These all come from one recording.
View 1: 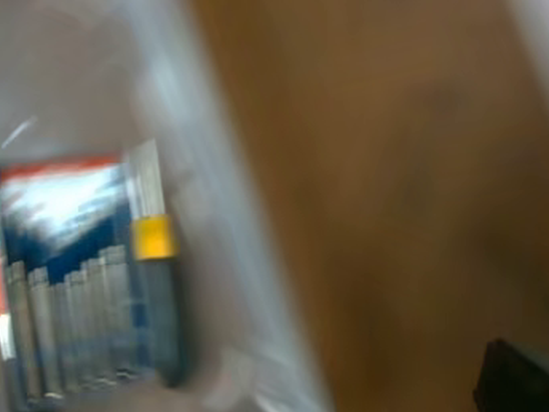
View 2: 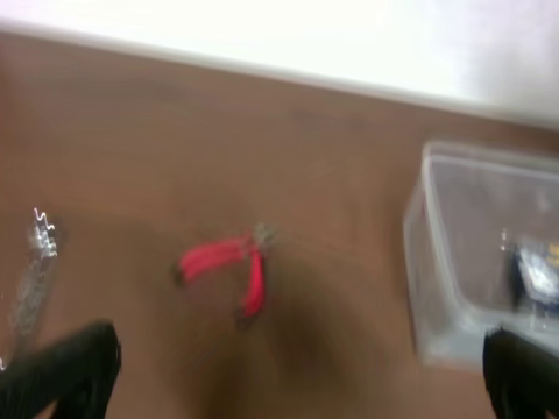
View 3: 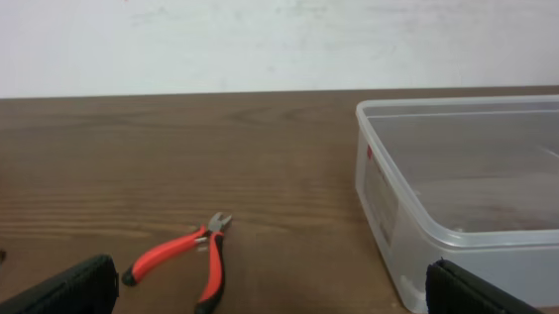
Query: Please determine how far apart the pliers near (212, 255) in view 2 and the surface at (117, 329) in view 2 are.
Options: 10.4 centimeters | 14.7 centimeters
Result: 10.4 centimeters
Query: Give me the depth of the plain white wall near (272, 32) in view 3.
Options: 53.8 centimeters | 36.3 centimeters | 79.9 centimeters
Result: 53.8 centimeters
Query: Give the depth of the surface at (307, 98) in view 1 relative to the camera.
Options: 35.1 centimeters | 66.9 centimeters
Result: 35.1 centimeters
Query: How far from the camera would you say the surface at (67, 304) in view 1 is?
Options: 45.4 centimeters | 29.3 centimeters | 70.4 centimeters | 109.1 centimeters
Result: 29.3 centimeters
